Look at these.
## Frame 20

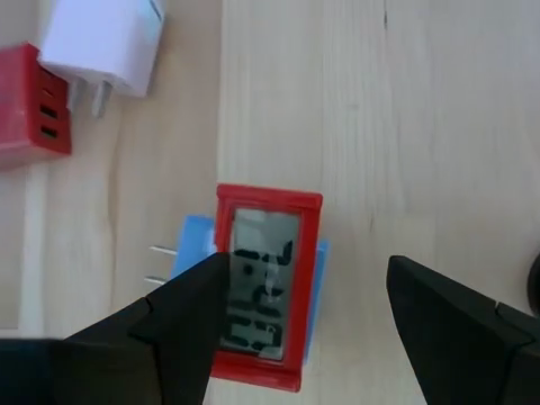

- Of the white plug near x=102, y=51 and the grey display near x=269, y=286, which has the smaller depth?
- The grey display.
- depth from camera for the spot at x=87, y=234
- Around 17.0 cm.
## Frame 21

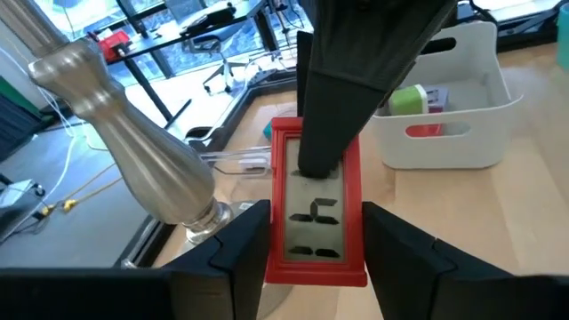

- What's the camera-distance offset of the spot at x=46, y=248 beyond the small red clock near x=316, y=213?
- Around 193.6 cm.
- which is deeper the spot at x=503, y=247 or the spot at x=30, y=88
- The spot at x=30, y=88.
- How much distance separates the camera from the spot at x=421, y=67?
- Around 42.1 cm.
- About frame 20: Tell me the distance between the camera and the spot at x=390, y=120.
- Around 15.8 cm.
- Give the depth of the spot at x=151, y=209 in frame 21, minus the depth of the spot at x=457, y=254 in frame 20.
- 6.7 cm.
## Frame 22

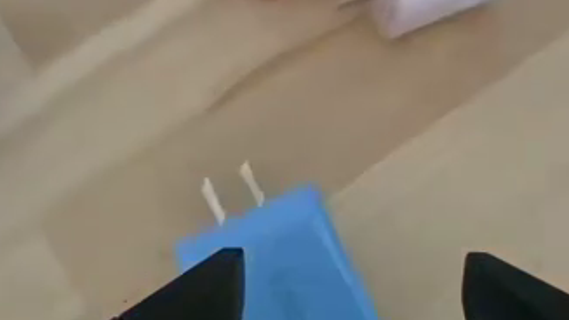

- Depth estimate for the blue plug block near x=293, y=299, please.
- Around 15.6 cm.
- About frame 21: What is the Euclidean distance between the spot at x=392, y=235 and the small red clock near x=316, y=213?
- Around 3.2 cm.
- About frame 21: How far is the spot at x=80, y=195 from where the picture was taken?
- Around 243.5 cm.
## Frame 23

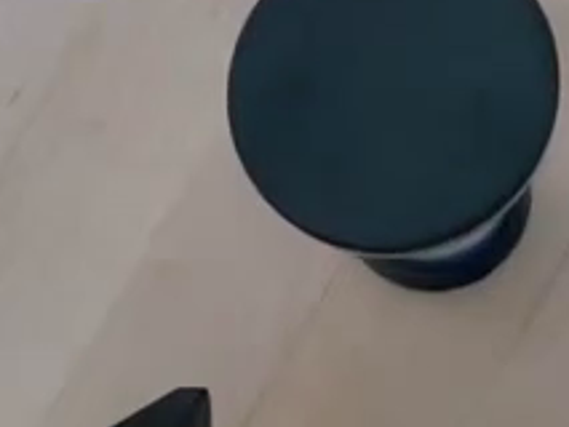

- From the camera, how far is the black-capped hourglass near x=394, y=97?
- Around 12.0 cm.
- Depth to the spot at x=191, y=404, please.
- Around 9.9 cm.
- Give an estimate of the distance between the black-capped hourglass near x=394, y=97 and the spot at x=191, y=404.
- Around 5.1 cm.
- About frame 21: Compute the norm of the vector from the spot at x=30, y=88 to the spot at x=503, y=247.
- Around 553.3 cm.
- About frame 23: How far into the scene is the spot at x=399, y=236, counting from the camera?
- Around 11.8 cm.
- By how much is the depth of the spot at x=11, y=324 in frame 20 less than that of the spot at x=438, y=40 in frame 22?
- 3.6 cm.
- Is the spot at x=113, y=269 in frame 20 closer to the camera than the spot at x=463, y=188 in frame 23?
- Nope.
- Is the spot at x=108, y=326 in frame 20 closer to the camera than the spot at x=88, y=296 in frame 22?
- Yep.
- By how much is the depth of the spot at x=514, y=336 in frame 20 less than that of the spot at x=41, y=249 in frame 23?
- 17.7 cm.
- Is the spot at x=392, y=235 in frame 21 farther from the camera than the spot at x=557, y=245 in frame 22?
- Nope.
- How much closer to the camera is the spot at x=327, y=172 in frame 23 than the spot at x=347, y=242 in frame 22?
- 6.8 cm.
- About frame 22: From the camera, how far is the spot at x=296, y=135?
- Around 19.6 cm.
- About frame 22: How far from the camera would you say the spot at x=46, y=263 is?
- Around 18.4 cm.
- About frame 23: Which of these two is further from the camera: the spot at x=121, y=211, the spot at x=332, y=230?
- The spot at x=121, y=211.
